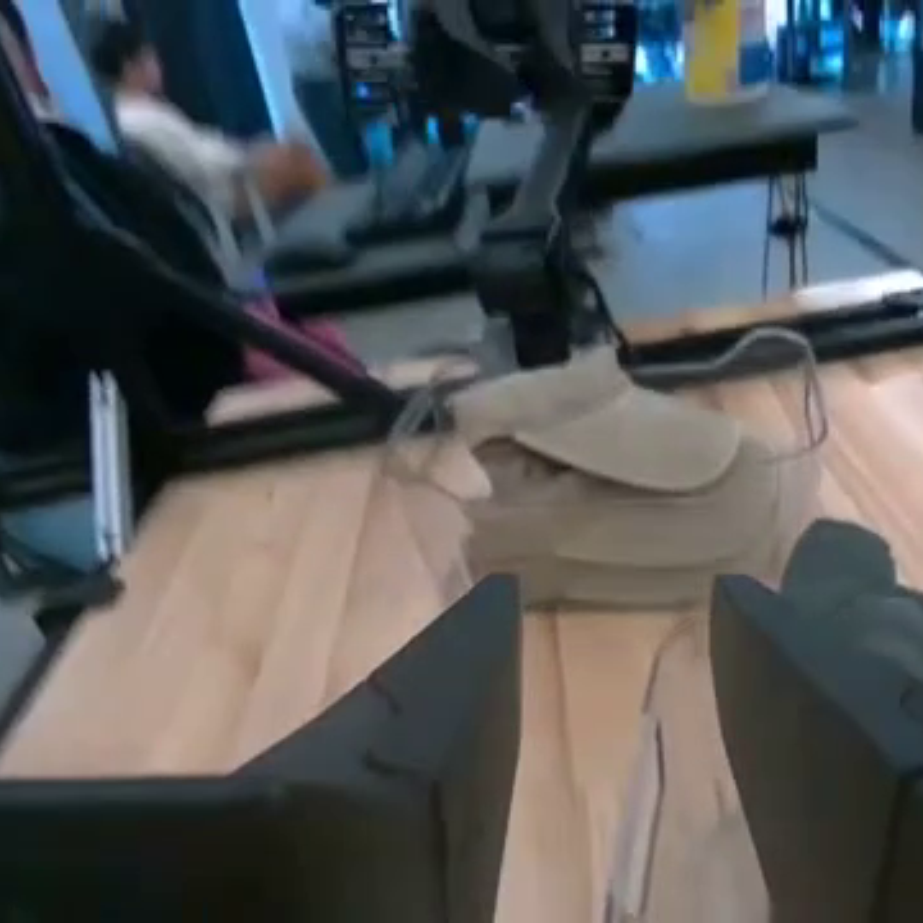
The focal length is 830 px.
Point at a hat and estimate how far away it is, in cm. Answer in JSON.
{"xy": [611, 426], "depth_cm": 48.0}
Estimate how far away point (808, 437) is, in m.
0.631
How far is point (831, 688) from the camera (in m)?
0.074
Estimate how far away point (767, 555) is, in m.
0.499
